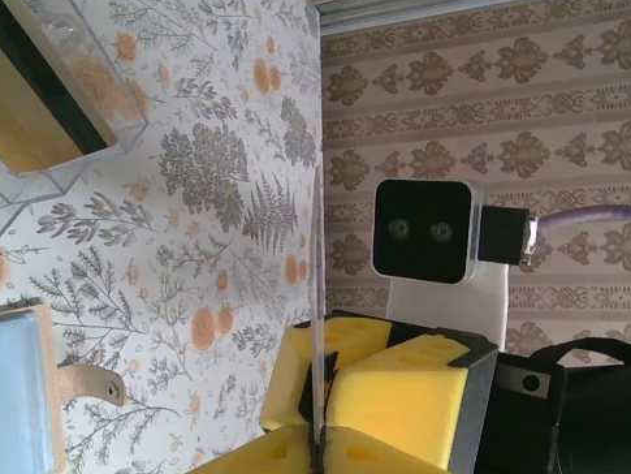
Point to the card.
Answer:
(315, 292)

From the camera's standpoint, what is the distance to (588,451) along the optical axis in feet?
0.727

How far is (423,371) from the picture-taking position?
13.3cm

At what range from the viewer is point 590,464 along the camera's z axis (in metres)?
0.222

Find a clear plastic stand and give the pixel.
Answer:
[126, 133]

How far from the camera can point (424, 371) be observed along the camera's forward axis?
0.133m

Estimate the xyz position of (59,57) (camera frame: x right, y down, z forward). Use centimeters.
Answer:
(-10.0, -7.0, 19.9)

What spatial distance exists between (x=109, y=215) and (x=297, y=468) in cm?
31.8

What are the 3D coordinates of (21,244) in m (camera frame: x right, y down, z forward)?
(-0.168, 0.004, 0.284)

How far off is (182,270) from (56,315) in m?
0.136

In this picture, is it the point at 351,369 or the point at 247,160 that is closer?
the point at 351,369

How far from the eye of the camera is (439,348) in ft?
0.527

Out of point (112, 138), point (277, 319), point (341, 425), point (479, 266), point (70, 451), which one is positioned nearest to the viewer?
point (341, 425)

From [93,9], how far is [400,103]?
0.564m

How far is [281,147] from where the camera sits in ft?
2.111

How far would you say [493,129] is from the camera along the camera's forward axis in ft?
2.549

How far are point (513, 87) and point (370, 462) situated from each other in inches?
31.31

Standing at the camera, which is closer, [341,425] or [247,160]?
[341,425]

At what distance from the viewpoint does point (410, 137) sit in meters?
0.821
